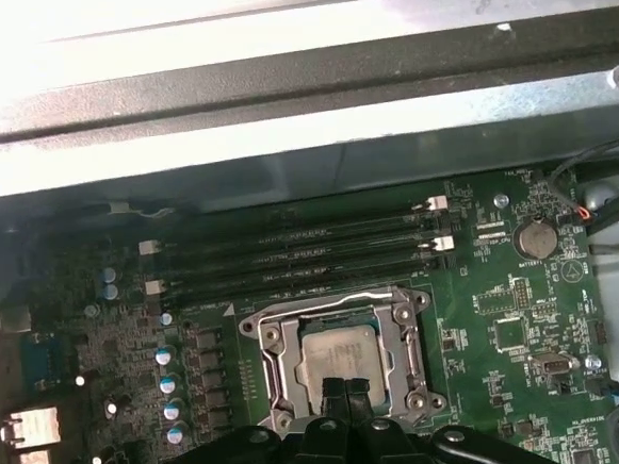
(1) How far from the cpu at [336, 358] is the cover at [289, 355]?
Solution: 0.024 m
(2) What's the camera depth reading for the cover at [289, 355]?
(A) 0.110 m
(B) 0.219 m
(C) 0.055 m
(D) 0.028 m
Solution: (B)
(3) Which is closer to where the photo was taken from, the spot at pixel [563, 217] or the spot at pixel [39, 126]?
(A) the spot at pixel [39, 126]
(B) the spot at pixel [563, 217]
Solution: (A)
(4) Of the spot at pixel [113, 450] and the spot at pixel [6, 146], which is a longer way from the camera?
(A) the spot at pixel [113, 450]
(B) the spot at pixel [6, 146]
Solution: (A)
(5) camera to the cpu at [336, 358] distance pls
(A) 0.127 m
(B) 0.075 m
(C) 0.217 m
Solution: (C)
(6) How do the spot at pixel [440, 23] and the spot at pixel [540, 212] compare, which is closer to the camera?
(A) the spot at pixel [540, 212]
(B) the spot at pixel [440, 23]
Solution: (B)
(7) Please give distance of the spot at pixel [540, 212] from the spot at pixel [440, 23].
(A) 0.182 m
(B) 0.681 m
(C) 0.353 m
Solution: (A)
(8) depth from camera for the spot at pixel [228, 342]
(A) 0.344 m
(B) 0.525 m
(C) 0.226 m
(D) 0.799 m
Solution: (C)
